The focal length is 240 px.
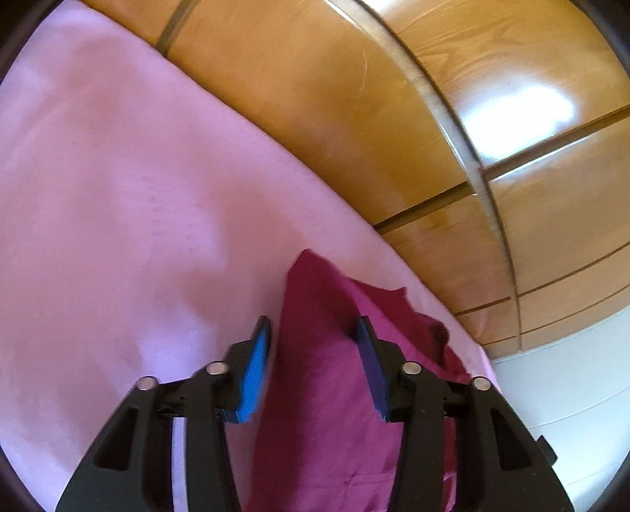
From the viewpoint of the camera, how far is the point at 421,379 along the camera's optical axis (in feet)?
0.220

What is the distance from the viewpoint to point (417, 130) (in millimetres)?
214

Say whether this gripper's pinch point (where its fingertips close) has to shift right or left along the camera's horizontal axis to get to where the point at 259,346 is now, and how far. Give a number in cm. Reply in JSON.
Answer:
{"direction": "left", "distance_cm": 2.4}

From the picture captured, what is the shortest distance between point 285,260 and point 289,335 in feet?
0.212

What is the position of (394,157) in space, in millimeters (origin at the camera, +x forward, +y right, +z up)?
(247, 87, 118)

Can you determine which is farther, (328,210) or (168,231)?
(328,210)

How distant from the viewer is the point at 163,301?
10.1 centimetres

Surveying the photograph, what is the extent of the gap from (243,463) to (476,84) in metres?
0.352

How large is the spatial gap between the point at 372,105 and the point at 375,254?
0.180 m

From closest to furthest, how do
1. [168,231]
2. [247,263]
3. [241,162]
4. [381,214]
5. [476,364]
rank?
1. [168,231]
2. [247,263]
3. [241,162]
4. [381,214]
5. [476,364]

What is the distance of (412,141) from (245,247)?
206mm

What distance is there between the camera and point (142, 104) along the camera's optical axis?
12.1cm

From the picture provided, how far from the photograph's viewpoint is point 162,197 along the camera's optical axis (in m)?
0.119

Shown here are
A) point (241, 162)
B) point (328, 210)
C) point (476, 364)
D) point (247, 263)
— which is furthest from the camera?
point (476, 364)

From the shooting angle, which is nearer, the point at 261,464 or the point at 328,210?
the point at 261,464

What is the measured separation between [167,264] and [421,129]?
0.258m

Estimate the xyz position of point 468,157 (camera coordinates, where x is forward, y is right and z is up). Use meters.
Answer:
(0.225, 0.177, 0.123)

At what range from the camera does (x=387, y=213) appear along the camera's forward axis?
1.048 feet

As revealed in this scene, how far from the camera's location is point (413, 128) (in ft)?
0.699

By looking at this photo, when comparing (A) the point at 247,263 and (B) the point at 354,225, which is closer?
(A) the point at 247,263

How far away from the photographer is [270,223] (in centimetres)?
18.5

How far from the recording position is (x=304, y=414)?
10.5 cm

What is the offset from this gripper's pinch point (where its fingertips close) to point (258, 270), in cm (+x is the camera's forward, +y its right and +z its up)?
(2.6, -3.9, 2.9)

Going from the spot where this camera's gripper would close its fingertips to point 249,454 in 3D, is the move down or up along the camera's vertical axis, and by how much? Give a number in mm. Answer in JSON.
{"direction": "down", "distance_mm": 69}

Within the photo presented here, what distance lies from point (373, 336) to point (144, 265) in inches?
4.56

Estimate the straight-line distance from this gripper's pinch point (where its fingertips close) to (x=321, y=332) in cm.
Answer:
0.5

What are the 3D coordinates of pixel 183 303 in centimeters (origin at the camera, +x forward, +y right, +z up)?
(10.9, -6.9, -2.1)
